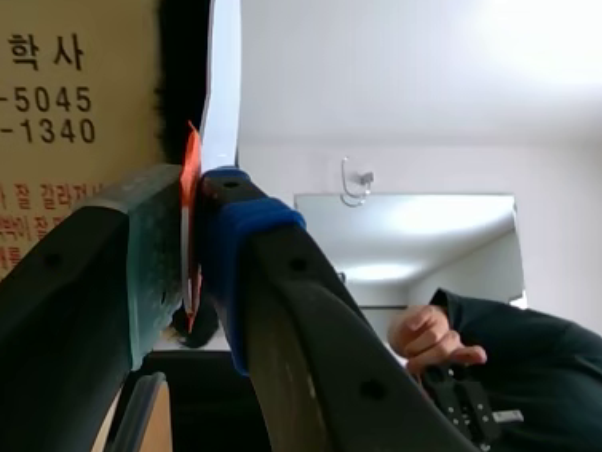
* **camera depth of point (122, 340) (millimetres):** 98
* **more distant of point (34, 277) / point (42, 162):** point (42, 162)
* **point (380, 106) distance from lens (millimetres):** 2157
